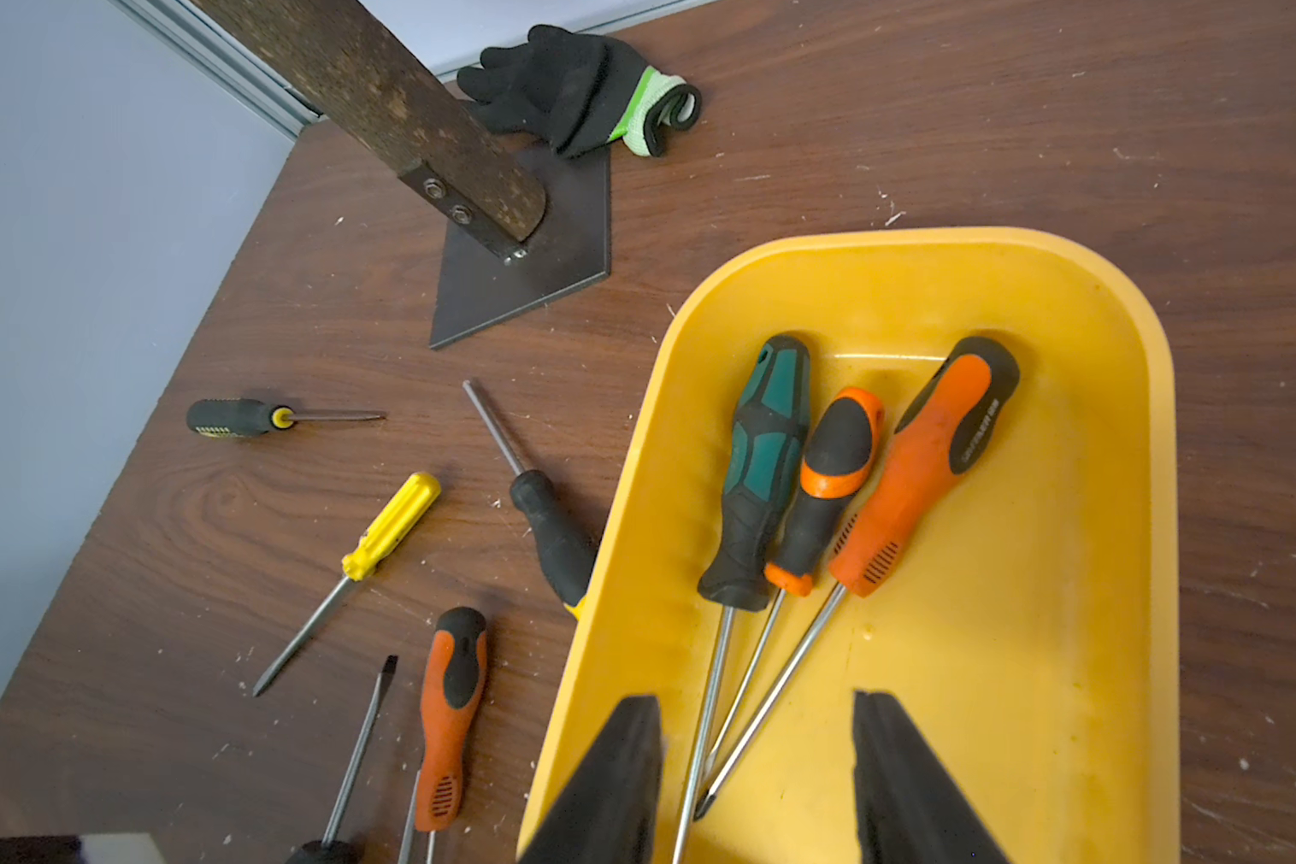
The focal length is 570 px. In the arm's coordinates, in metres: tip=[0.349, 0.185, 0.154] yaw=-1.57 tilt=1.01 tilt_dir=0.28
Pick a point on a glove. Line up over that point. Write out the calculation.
Glove: pixel (586, 91)
Where the gripper would land: (887, 734)
Offset right in the picture ≈ -0.158 m
Offset up in the picture ≈ 0.367 m
Picture right, in the arm's axes = (cos(yaw), sin(yaw)) = (cos(-1.57), sin(-1.57)) = (0.001, -1.000)
Picture up, in the arm's axes = (-sin(yaw), cos(yaw)) = (1.000, 0.001)
Move = offset right × picture right + offset up × picture up = -0.158 × (0.001, -1.000) + 0.367 × (1.000, 0.001) = (0.367, 0.158) m
Goal = tip + move = (0.349, 0.185) + (0.367, 0.158) = (0.716, 0.343) m
Distance to move = √(0.367² + 0.158²) = 0.400 m
Lined up before moving (within 0.02 m)? 0.400 ≥ 0.02, so no
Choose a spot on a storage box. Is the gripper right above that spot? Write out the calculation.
Storage box: pixel (1082, 596)
Where the gripper would land: (887, 734)
Offset right in the picture ≈ 0.070 m
Offset up in the picture ≈ 0.038 m
Picture right, in the arm's axes = (cos(yaw), sin(yaw)) = (cos(-1.57), sin(-1.57)) = (0.001, -1.000)
Picture up, in the arm's axes = (-sin(yaw), cos(yaw)) = (1.000, 0.001)
Move = offset right × picture right + offset up × picture up = 0.070 × (0.001, -1.000) + 0.038 × (1.000, 0.001) = (0.038, -0.070) m
Goal = tip + move = (0.349, 0.185) + (0.038, -0.070) = (0.387, 0.115) m
Distance to move = √(0.038² + (-0.070)²) = 0.080 m
Lined up (within 0.02 m)? 0.080 ≥ 0.02, so no
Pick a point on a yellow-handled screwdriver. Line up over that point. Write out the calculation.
Yellow-handled screwdriver: pixel (391, 526)
Where the gripper would land: (887, 734)
Offset right in the picture ≈ -0.270 m
Offset up in the picture ≈ 0.095 m
Picture right, in the arm's axes = (cos(yaw), sin(yaw)) = (cos(-1.57), sin(-1.57)) = (0.001, -1.000)
Picture up, in the arm's axes = (-sin(yaw), cos(yaw)) = (1.000, 0.001)
Move = offset right × picture right + offset up × picture up = -0.270 × (0.001, -1.000) + 0.095 × (1.000, 0.001) = (0.095, 0.270) m
Goal = tip + move = (0.349, 0.185) + (0.095, 0.270) = (0.444, 0.455) m
Distance to move = √(0.095² + 0.270²) = 0.286 m
Lined up before moving (within 0.02 m)? 0.286 ≥ 0.02, so no
